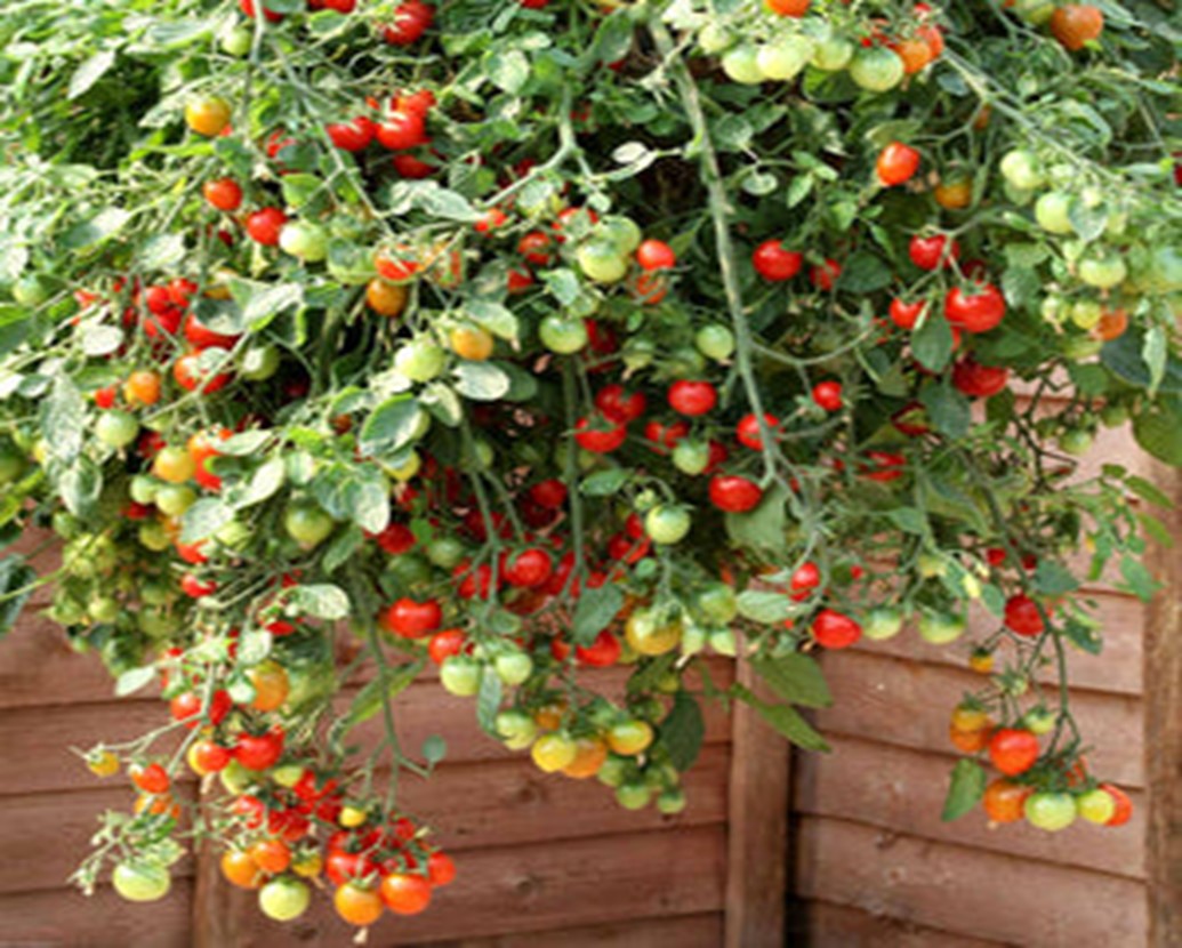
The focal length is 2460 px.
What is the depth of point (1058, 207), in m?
1.120
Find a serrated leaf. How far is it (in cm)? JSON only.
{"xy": [795, 679], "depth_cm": 140.5}
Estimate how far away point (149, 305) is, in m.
1.255
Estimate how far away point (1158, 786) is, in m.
1.999
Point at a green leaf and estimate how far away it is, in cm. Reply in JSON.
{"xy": [378, 695], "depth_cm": 139.2}
